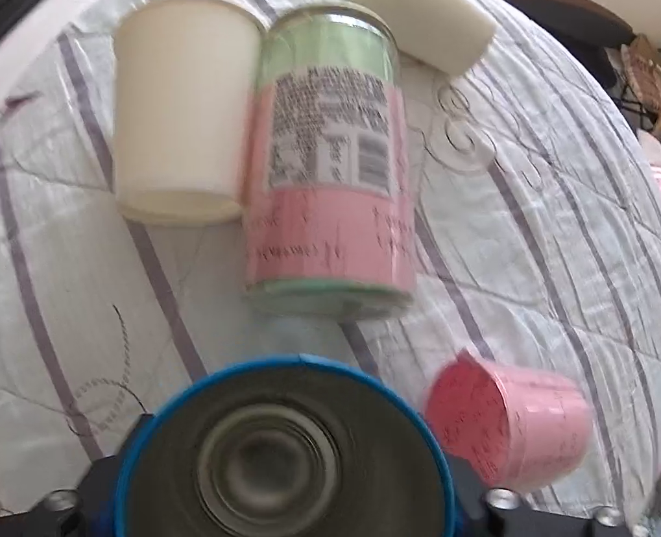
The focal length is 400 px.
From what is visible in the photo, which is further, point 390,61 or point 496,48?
point 496,48

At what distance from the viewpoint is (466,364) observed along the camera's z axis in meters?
0.15

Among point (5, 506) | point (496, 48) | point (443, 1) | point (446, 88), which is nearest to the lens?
point (5, 506)

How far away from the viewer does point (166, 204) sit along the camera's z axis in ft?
0.47

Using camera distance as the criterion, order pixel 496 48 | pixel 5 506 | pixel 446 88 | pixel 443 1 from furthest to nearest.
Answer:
pixel 496 48
pixel 446 88
pixel 443 1
pixel 5 506

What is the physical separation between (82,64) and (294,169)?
0.570 feet

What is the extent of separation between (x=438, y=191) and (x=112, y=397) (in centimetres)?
19.3

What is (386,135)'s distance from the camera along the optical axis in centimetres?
13.9

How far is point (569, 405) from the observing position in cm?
14.1

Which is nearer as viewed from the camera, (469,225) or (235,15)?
(235,15)

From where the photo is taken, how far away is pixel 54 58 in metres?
0.19

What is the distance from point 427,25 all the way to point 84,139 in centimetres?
19.9

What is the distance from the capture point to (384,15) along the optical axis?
193 mm

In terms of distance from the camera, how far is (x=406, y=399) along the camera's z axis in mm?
179

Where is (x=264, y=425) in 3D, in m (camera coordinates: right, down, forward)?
(-0.019, 0.045, 0.109)

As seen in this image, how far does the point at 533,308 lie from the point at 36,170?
284mm

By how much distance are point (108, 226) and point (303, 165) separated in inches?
4.00

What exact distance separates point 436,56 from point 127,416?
10.07 inches

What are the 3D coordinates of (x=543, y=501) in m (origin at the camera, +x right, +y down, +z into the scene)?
(0.130, 0.129, 0.180)

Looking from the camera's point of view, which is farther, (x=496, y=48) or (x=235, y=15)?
(x=496, y=48)

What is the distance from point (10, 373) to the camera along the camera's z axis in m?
0.14

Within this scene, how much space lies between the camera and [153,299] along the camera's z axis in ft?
0.54

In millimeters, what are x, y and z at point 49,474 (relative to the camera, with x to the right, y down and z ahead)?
(-126, 91, 129)
